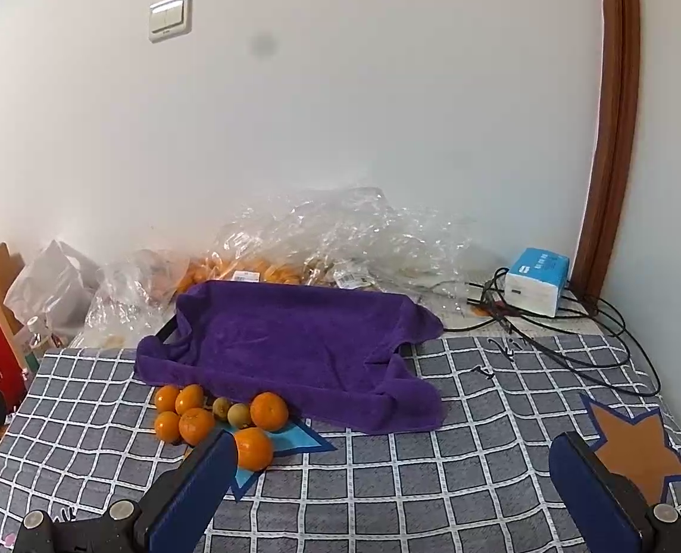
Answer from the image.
shallower of the point at (197,78) and the towel at (297,350) - The towel at (297,350).
camera depth of the point at (189,74) - 57.8cm.
range to the point at (425,453) - 31.6cm.
closer: the point at (275,243) or the point at (290,414) - The point at (290,414).
the point at (627,489) z distance from camera - 5.5cm.
estimated depth of the point at (659,447) - 26.0cm.
